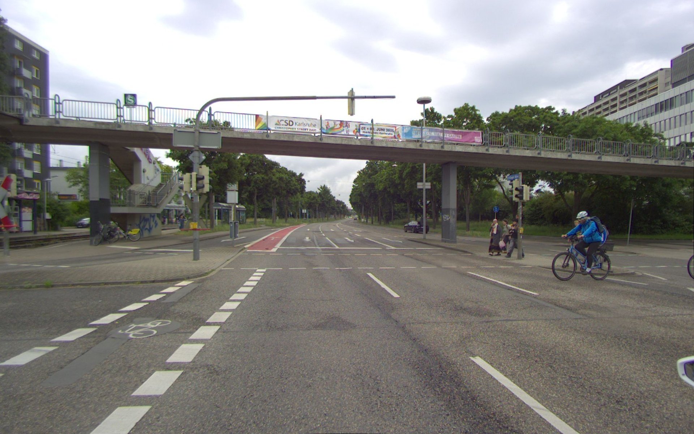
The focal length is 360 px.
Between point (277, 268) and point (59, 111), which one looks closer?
point (277, 268)

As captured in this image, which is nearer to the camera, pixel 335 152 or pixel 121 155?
pixel 335 152

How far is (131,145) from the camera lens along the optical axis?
22.7 metres

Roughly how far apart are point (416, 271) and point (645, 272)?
269 inches

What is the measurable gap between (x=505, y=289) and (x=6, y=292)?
9826mm

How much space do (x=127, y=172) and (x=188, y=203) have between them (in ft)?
56.4

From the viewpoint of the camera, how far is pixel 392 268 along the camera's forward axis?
10320 millimetres

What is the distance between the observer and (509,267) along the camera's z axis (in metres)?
11.0

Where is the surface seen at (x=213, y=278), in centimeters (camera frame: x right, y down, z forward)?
(-312, 130, 817)

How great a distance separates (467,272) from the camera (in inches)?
386

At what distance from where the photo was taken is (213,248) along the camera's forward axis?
47.6ft

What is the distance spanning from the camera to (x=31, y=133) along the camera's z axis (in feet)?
58.3

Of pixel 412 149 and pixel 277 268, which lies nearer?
pixel 277 268

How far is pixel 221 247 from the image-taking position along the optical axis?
14914 millimetres

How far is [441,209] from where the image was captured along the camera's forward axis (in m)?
23.0

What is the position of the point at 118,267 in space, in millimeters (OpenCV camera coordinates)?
(-6016, 1202, 9254)

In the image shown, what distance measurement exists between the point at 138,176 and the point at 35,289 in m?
19.1

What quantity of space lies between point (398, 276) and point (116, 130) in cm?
1701

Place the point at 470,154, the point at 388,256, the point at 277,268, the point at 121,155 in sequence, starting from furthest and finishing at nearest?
the point at 121,155 → the point at 470,154 → the point at 388,256 → the point at 277,268

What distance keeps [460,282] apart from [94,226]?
18.7 metres

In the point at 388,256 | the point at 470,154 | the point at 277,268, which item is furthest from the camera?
the point at 470,154

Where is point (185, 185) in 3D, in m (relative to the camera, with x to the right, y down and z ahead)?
(-5.48, -1.10, 11.90)

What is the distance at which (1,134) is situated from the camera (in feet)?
57.9
